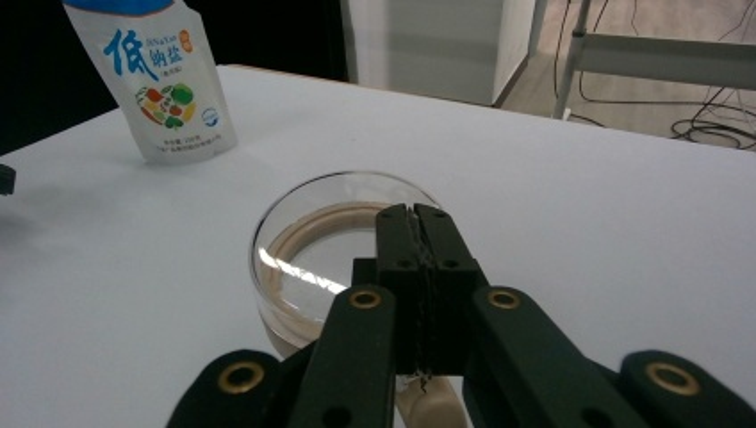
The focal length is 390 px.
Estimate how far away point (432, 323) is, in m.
0.082
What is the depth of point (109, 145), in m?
0.442
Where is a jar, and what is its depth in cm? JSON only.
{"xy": [334, 243], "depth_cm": 16.6}
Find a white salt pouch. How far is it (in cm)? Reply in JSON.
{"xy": [152, 75], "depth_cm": 34.2}
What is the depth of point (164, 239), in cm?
31.2
